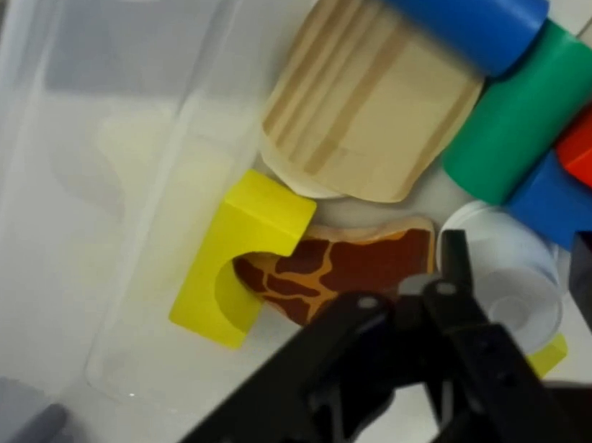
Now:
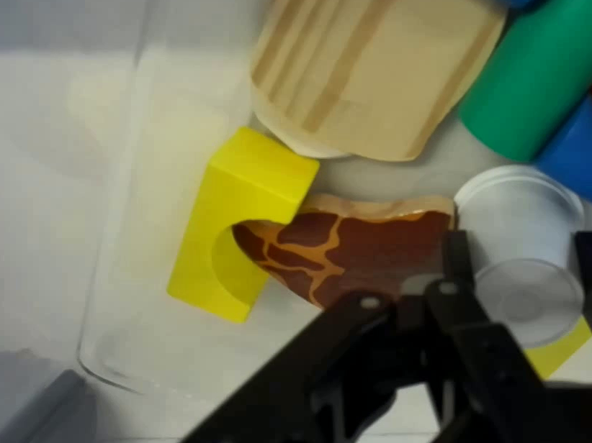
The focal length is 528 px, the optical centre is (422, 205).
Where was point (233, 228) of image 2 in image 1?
[235, 261]
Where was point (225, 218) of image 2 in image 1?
[231, 249]
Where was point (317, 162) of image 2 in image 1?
[314, 202]
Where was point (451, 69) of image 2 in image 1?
[436, 125]
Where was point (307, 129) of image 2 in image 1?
[308, 172]
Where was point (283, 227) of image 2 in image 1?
[281, 258]
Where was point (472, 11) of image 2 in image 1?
[455, 78]
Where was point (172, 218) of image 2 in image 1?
[173, 251]
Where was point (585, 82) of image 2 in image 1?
[549, 139]
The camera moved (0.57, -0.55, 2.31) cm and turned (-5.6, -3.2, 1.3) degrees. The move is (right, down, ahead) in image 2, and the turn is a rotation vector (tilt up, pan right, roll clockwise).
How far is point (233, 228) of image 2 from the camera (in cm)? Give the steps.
In image 1: (235, 261)
Lens distortion: small
Without the rotation = (235, 261) rotated by (5.6, 3.2, -1.3) degrees = (269, 212)
Shift in x = 269 − 233 = 36 px
Pixels from centre = 269 − 422 = -153 px
Depth = (focal length × move right − pixels from centre × move ahead) / shift = (528 × 0.57 − (-153) × 2.31) / 36 = (300.96 − (-353.43)) / 36 = 654.39 / 36 = 18.2 cm
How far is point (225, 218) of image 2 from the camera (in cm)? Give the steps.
In image 1: (231, 249)
Lens distortion: small
Without the rotation = (231, 249) rotated by (5.6, 3.2, -1.3) degrees = (265, 201)
Shift in x = 265 − 225 = 40 px
Pixels from centre = 265 − 422 = -157 px
Depth = (focal length × move right − pixels from centre × move ahead) / shift = (528 × 0.57 − (-157) × 2.31) / 40 = (300.96 − (-362.67)) / 40 = 663.63 / 40 = 16.6 cm
